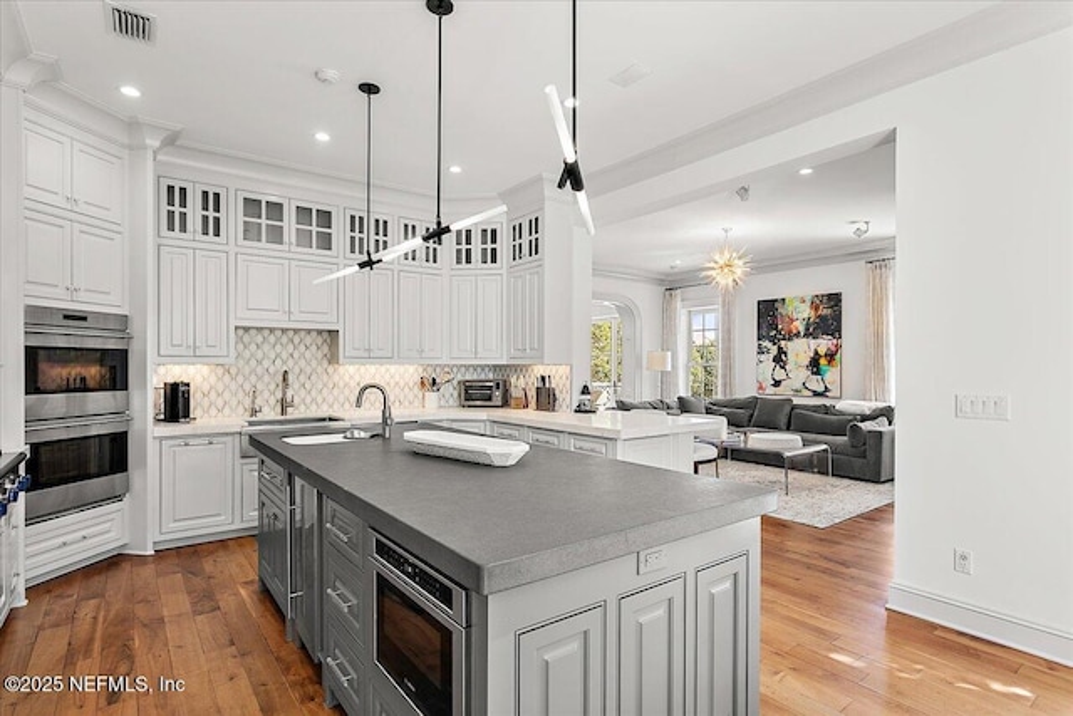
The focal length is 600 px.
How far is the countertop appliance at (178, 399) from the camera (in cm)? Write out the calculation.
Edges: (176, 381), (176, 422)
Physical size ≈ 30.1 cm
Size in pixels = 422 - 381 = 41 px
Depth = focal length · physical size / size in pixels = 600 · 30.1 / 41 = 440.5 cm
